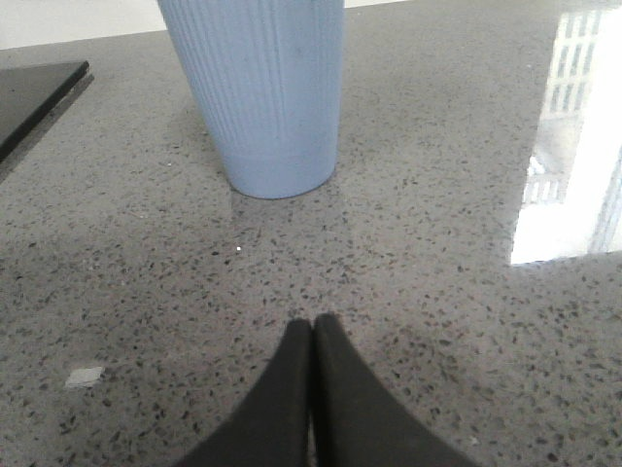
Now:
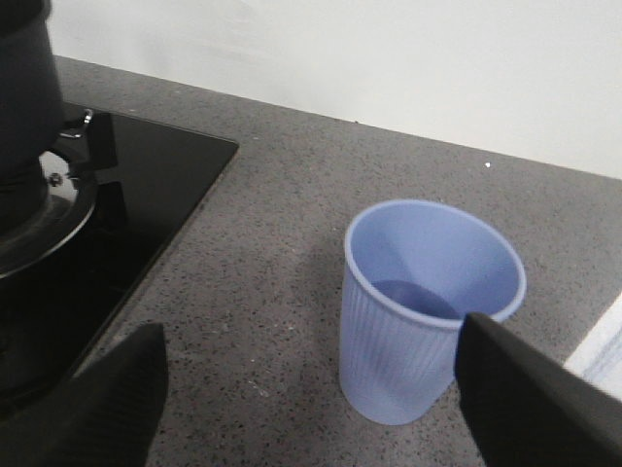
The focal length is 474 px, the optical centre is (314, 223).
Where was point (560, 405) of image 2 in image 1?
on the gripper
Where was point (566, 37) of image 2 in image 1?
out of view
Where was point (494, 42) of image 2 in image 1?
out of view
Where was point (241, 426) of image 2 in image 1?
[119, 246]
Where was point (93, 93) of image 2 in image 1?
out of view
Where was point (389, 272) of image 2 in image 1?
hidden
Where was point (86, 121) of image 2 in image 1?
out of view
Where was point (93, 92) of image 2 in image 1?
out of view
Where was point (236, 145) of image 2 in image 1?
[84, 61]
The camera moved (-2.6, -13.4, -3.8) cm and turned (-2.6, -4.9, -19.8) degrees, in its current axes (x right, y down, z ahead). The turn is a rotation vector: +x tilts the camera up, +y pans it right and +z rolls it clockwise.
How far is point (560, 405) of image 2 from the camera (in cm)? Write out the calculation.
In image 1: it moves with the camera, so can't triangulate
Estimated depth: about 7.5 cm
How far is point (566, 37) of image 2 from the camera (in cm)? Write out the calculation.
In image 1: out of view, so can't triangulate
Estimated depth: about 45.0 cm
